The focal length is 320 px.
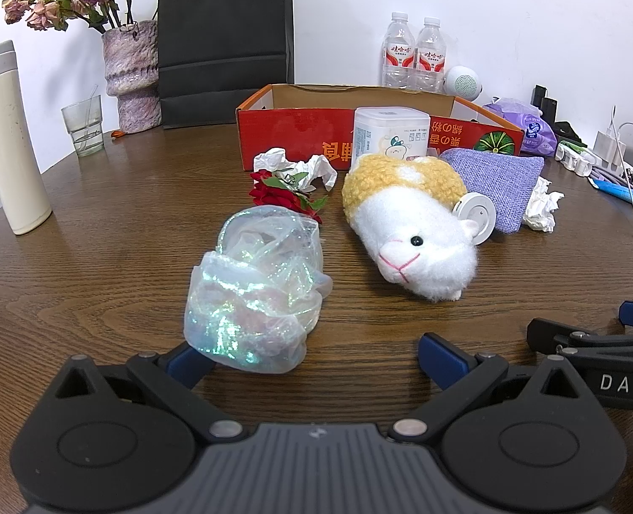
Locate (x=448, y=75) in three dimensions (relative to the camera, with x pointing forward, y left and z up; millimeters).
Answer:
(524, -266, 368)

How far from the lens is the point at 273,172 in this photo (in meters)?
0.256

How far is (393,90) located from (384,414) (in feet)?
1.640

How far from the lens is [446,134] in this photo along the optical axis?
0.991ft

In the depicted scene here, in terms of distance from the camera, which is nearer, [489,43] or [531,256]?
[531,256]

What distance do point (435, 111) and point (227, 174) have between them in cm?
37.7

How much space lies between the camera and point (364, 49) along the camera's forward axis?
0.545m

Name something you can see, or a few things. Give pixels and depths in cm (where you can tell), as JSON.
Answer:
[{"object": "white square tub", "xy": [391, 134], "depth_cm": 23.3}, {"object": "white round disc", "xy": [477, 217]}, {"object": "black paper bag", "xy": [224, 48], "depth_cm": 45.3}, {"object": "glass", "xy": [82, 126]}, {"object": "cream flask", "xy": [8, 145]}, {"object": "red cardboard box", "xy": [296, 137], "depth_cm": 30.9}]

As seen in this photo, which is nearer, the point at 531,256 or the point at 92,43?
the point at 531,256

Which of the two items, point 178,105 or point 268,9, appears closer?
point 268,9

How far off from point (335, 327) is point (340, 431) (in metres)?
0.110

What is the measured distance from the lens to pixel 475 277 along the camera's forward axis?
20.0cm

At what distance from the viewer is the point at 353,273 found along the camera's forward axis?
204 millimetres

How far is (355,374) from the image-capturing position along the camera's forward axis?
0.474 ft

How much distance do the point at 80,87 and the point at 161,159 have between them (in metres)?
0.529

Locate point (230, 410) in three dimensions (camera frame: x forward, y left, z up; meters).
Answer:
(0.128, 0.039, -0.069)

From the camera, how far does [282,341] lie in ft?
0.378

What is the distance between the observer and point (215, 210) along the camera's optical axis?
26.8 cm
